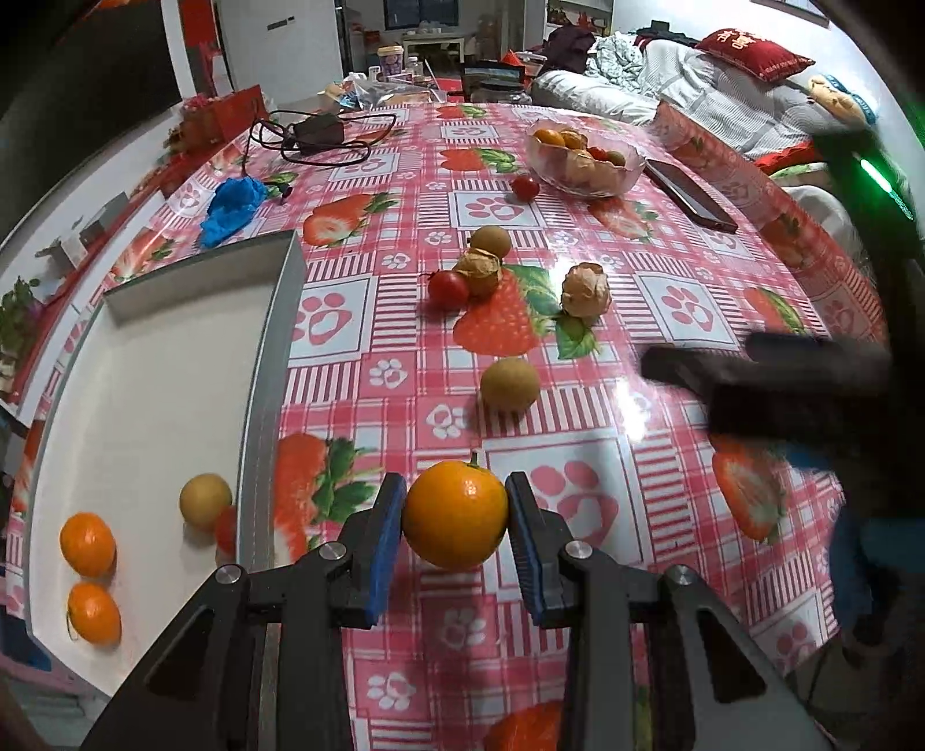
If the left half of the photo were blacked out, could you still see the brown round fruit located at (204, 500)?
No.
Moving from the dark phone to the brown round fruit located at (204, 500), does the horizontal pixel coordinate increase?
No.
Were the photo printed and hung upside down on a wall, which of the brown round fruit located at (204, 500) or the dark phone would be seen nearer the ceiling?
The brown round fruit.
To make 'the dark phone is ___ the camera than the cherry tomato located at (448, 288)' false, which would you put in the blank, farther from or closer to?
Closer to.
If the image were flipped left-to-right, on which side of the dark phone would the cherry tomato located at (448, 288) be, right or left?
Right.
Moving sideways at a steady speed, the white tray located at (272, 357) would exit the picture quickest by heading which way, right or left?
Left.
